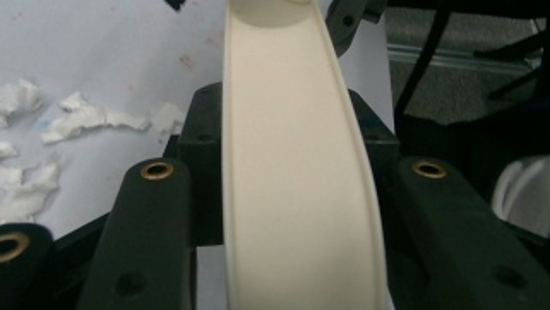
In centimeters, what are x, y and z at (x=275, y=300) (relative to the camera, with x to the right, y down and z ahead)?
(0.0, 2.4, 6.2)

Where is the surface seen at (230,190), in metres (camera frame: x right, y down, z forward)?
(-0.008, 0.007, 0.068)

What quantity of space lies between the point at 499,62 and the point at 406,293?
4.891 feet

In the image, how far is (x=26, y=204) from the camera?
0.205m

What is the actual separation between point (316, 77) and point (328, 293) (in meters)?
0.044

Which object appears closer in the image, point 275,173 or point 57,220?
point 275,173

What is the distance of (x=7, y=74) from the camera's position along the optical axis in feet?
0.863

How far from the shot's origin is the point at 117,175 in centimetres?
21.9

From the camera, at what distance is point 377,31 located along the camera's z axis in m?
0.309

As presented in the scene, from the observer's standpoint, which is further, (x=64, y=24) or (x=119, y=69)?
(x=64, y=24)

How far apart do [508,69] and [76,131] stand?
1.434 metres

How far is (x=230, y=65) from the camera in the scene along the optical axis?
3.27 inches

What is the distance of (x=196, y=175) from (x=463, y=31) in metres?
1.573

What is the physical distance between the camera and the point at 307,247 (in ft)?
0.213

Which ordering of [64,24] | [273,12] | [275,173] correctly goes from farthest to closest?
1. [64,24]
2. [273,12]
3. [275,173]

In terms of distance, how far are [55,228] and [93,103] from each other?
9.3cm

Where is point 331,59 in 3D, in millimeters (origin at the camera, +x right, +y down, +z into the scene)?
(13, -22, 86)

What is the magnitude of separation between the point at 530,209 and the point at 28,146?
31.7 centimetres

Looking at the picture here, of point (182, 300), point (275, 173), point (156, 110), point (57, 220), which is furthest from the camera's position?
point (156, 110)

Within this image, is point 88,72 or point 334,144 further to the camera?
point 88,72

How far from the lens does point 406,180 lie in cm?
7.6

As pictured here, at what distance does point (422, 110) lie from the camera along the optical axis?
3.857ft

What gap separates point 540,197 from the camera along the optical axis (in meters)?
0.237
